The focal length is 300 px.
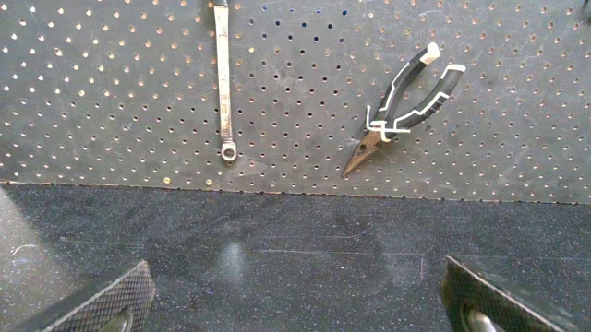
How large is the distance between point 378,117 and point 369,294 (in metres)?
0.177

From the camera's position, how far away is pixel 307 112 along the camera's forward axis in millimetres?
333

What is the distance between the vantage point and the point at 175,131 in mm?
342

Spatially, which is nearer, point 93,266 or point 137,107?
point 93,266

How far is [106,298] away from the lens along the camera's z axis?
0.079 metres

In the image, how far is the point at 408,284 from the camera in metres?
0.271

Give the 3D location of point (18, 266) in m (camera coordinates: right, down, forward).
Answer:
(-0.243, 0.090, 0.267)

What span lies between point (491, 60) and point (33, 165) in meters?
0.535

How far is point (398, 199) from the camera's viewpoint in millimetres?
379

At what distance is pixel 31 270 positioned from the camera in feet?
0.868

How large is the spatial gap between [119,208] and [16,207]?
0.367 ft

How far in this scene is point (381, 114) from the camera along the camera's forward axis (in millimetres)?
322

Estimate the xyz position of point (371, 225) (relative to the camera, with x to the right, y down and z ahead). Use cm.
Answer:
(9.3, 6.6, 33.6)

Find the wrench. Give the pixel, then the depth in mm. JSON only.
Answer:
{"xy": [223, 83], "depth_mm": 313}

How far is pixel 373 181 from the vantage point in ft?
1.222

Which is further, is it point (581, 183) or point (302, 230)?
point (581, 183)

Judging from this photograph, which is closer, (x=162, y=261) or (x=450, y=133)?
(x=162, y=261)

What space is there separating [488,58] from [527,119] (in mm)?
92

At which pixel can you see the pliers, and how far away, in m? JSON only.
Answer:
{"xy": [389, 100], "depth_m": 0.320}
